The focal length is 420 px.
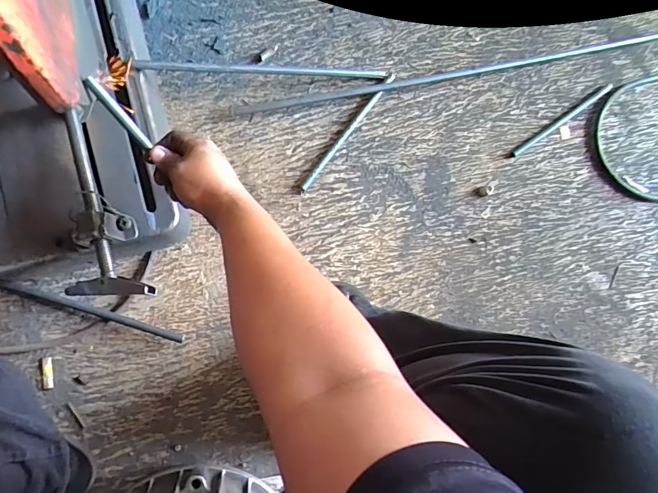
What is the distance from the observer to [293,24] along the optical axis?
691 millimetres

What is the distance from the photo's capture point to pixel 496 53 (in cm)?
74.3

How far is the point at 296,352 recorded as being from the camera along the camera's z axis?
0.916 ft

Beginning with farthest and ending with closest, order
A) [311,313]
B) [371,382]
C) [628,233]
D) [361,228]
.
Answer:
[628,233]
[361,228]
[311,313]
[371,382]

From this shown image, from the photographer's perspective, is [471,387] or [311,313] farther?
[311,313]

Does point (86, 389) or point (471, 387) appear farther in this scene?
point (86, 389)

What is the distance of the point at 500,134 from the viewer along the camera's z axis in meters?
0.728

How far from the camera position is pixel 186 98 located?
0.646 metres

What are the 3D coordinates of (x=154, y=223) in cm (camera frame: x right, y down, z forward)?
(-23.1, -3.1, 55.1)

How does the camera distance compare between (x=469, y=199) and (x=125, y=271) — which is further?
(x=469, y=199)

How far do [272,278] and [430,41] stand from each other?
1.962 ft

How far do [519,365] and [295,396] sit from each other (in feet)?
0.482

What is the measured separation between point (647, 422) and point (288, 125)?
0.585 m

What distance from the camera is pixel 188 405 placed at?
595 millimetres

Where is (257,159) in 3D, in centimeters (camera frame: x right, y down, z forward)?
(-11.3, -13.7, 65.5)

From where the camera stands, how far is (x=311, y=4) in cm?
70.1

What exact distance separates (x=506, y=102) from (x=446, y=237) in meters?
0.273

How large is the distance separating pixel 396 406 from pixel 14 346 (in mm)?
575

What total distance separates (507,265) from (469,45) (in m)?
0.393

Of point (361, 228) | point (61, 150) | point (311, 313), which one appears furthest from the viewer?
point (361, 228)

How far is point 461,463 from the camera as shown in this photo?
194 millimetres

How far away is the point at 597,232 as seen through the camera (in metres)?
0.741

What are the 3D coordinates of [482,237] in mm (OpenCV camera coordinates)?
(257, -15, 700)
